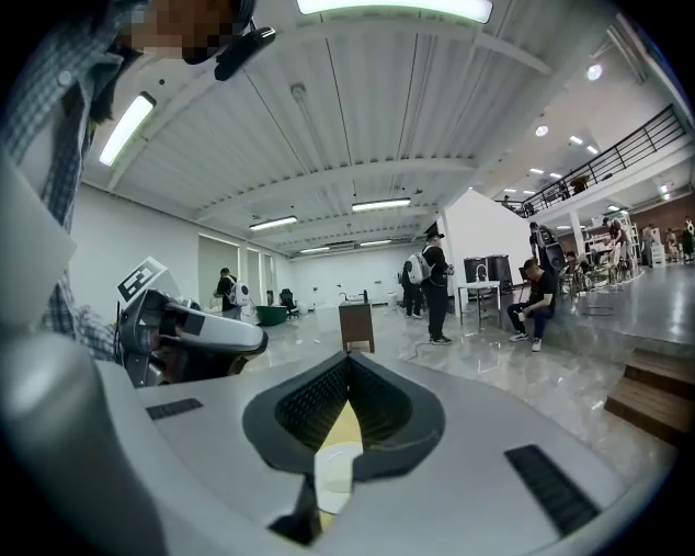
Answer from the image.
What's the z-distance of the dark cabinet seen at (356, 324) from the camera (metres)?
2.299 metres

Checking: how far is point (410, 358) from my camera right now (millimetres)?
1939 millimetres

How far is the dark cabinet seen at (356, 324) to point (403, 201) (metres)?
2.414 metres

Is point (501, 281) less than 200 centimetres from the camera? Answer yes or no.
no

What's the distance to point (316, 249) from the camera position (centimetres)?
498.3 centimetres

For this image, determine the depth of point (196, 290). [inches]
111.7 inches

